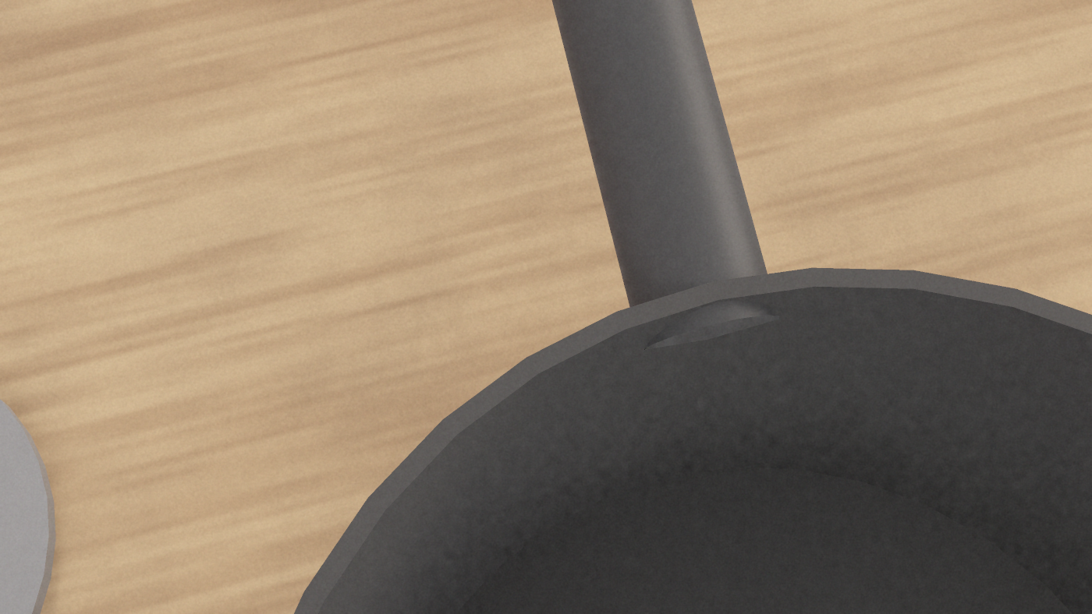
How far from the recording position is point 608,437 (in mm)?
224

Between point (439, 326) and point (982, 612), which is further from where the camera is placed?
point (439, 326)

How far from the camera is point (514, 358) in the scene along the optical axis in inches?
11.00

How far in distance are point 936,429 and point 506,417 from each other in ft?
0.29

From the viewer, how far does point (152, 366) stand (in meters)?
0.28

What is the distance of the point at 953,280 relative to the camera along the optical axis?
183 millimetres

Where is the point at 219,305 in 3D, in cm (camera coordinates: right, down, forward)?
(-7.4, 0.0, 28.4)

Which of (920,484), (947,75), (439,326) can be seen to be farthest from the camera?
(947,75)

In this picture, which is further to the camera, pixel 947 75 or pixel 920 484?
pixel 947 75

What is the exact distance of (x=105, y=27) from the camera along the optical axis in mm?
313

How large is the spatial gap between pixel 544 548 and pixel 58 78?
16.7 cm

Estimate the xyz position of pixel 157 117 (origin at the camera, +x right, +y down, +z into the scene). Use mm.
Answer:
(-94, -46, 303)

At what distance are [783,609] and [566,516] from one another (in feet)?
0.16

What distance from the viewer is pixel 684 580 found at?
25.7 cm

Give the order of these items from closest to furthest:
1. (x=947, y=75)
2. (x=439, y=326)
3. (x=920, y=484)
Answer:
(x=920, y=484) → (x=439, y=326) → (x=947, y=75)

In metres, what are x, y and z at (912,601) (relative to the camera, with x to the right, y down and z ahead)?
(0.074, 0.060, 0.255)

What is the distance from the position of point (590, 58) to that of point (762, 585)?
120 mm

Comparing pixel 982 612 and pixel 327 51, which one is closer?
pixel 982 612

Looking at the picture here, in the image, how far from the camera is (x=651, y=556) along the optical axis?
0.848ft

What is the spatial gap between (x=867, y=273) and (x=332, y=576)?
8.7 centimetres

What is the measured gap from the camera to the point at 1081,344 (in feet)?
0.60

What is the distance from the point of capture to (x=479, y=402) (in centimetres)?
17.6

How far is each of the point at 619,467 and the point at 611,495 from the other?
1.9 cm
